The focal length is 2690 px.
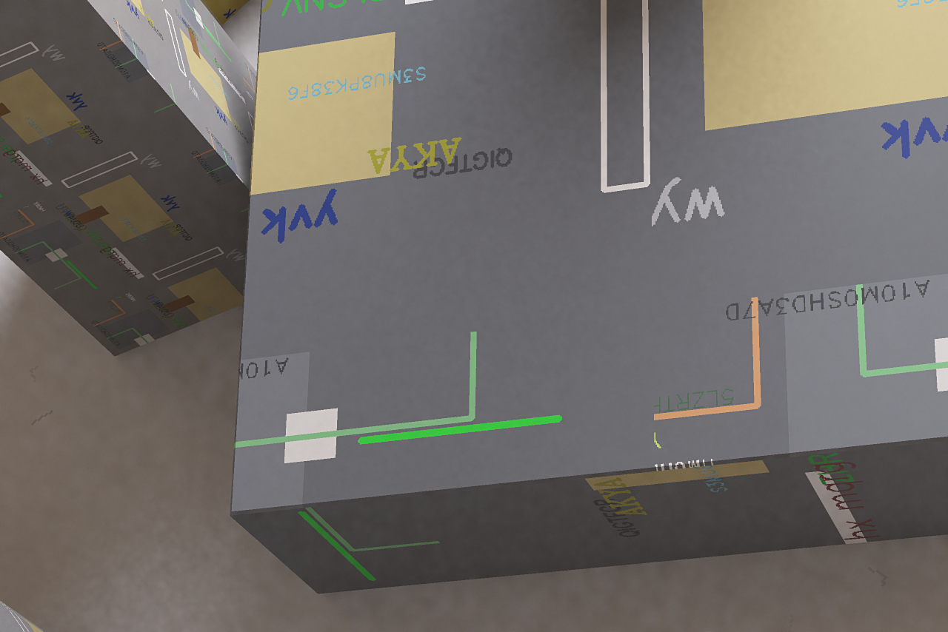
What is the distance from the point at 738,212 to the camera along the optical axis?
695mm

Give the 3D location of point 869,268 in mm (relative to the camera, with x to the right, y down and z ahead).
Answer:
(99, -12, 677)

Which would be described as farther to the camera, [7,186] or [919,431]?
[7,186]

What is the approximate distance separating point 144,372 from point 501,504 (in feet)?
0.526

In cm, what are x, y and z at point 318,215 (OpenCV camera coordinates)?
(-4.3, -2.7, 73.6)

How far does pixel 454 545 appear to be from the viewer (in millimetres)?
723

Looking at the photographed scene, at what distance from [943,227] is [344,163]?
16.7 centimetres

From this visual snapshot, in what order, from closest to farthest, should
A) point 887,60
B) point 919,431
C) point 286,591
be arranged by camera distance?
point 919,431 → point 887,60 → point 286,591

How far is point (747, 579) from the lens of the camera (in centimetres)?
72.3

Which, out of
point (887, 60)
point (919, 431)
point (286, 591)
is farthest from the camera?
point (286, 591)

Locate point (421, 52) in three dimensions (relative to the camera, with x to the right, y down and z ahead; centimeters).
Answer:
(-1.5, -7.3, 74.8)

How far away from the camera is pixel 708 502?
69.2cm

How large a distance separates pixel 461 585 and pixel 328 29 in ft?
0.527

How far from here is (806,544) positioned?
718 mm

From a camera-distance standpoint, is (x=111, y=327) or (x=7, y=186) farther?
(x=111, y=327)

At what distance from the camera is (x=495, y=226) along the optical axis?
716 millimetres

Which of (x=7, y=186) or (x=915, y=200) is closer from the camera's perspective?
(x=915, y=200)

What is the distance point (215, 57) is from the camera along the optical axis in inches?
30.81

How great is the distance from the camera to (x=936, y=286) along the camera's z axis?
669 mm

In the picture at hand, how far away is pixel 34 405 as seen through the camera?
0.819 m

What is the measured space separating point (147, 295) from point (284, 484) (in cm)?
11.1

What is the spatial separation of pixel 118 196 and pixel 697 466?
18.5cm

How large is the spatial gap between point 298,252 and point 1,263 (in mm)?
151
